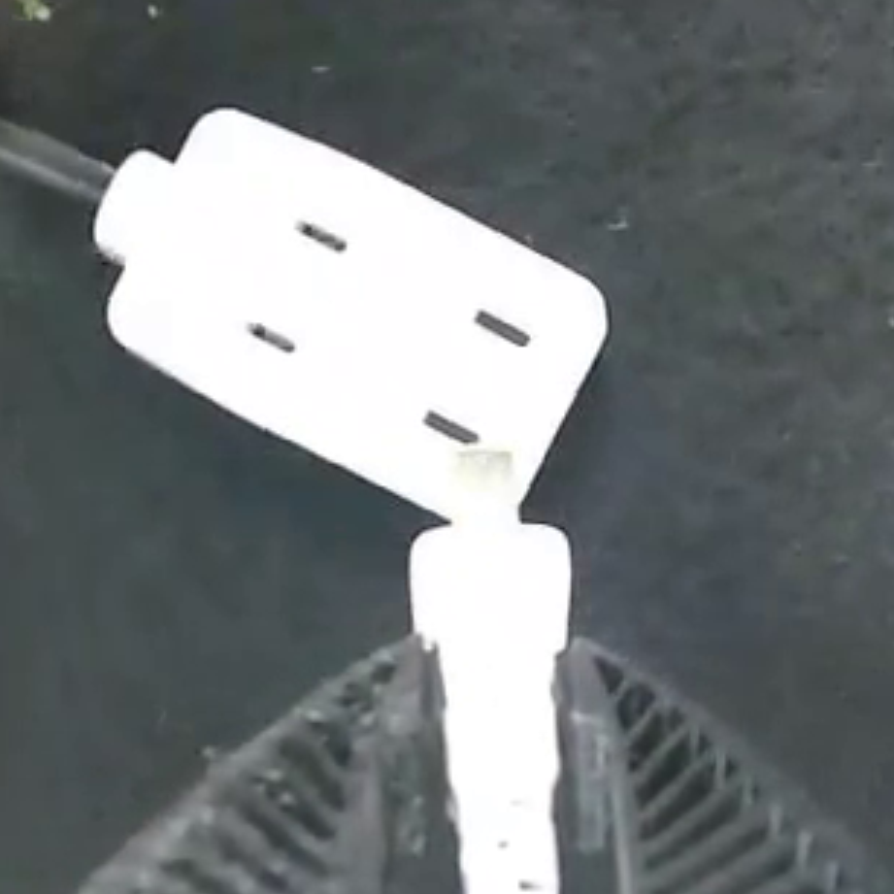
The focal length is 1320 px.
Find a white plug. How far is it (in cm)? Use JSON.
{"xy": [310, 292], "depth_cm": 14.4}
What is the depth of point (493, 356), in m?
0.145
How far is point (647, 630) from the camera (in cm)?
16.5
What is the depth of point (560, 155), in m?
0.158
